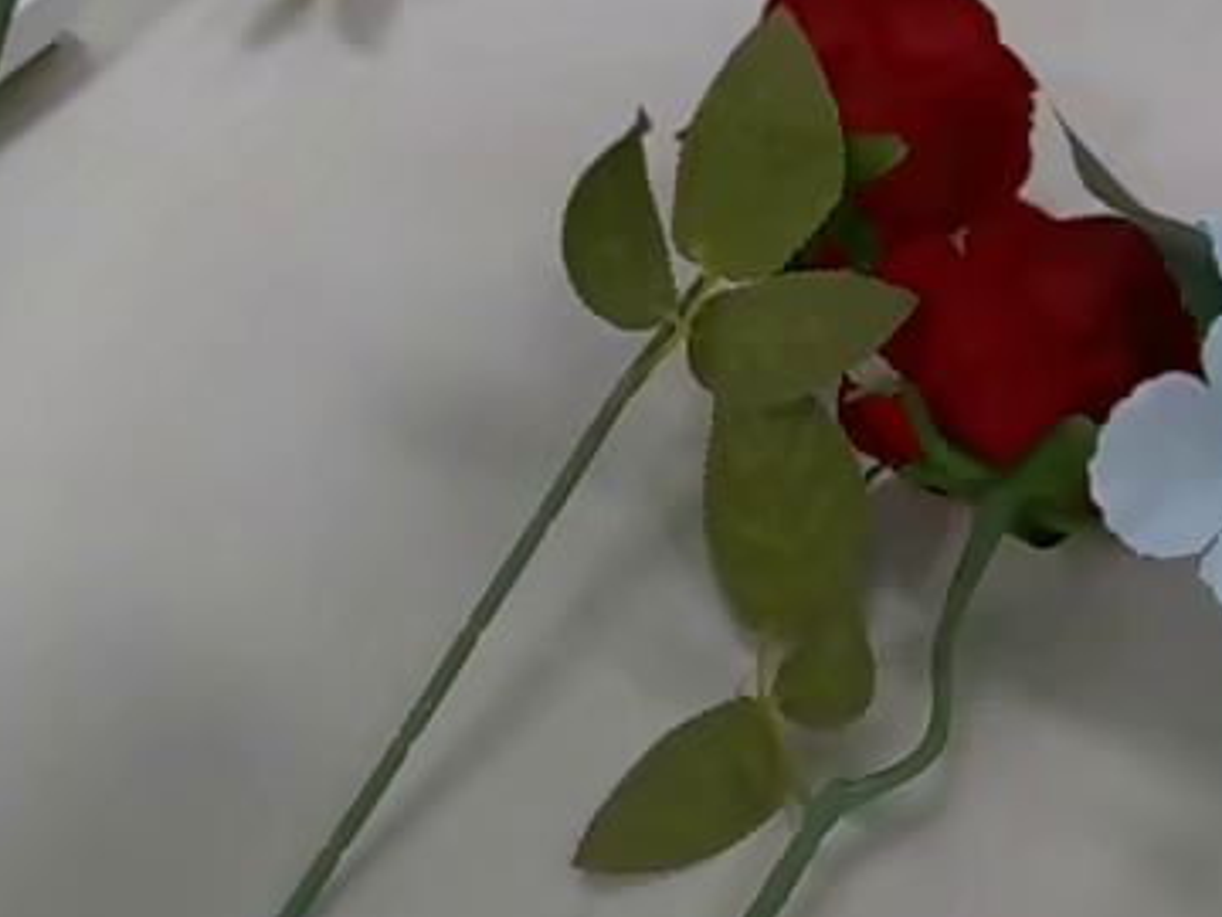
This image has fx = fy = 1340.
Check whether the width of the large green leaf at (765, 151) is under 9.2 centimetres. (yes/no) yes
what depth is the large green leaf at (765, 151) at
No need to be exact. approximately 34 centimetres
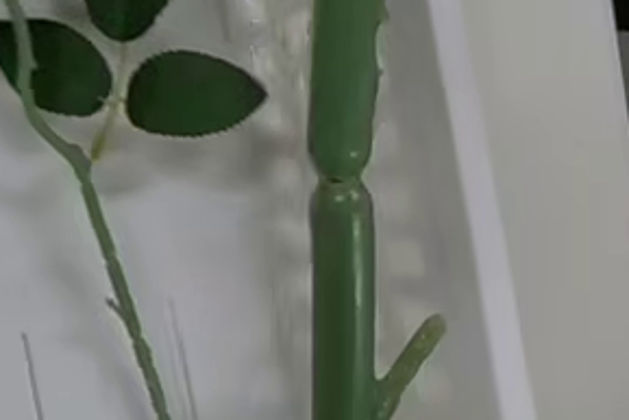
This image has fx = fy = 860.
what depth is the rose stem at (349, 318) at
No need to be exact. approximately 9 centimetres
